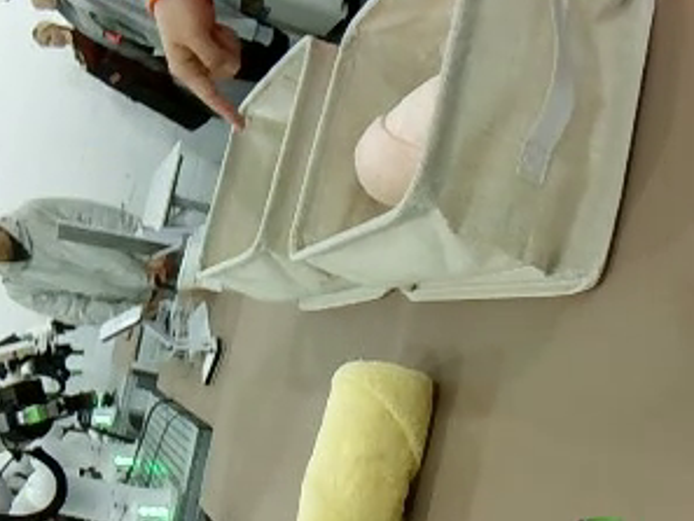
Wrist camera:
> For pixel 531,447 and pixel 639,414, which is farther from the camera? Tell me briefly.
My answer is pixel 531,447.
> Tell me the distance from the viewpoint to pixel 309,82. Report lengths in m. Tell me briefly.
Approximately 0.757 meters.
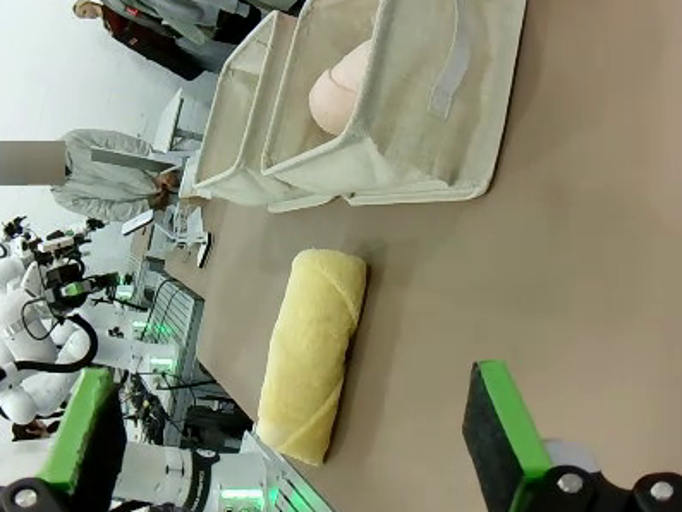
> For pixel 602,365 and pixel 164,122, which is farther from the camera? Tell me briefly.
My answer is pixel 164,122.
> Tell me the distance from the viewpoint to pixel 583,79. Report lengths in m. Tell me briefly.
Approximately 0.413 meters.
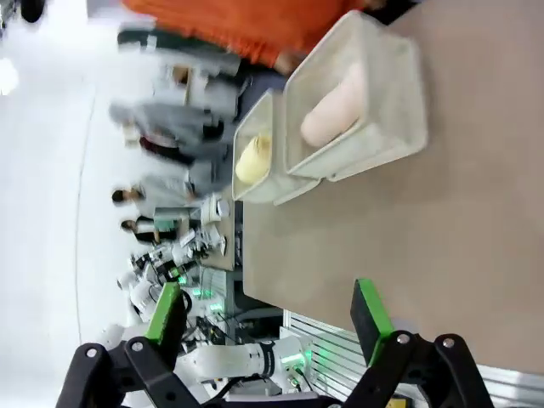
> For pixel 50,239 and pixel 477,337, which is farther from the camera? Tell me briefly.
My answer is pixel 50,239.
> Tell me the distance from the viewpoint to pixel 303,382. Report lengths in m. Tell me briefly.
Approximately 0.917 meters.
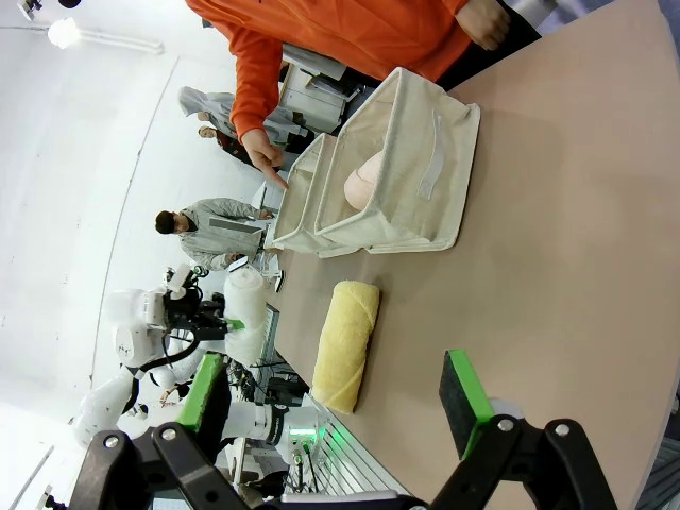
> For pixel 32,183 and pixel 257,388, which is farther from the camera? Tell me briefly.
My answer is pixel 32,183.
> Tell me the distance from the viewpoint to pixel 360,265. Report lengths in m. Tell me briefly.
Approximately 0.765 meters.
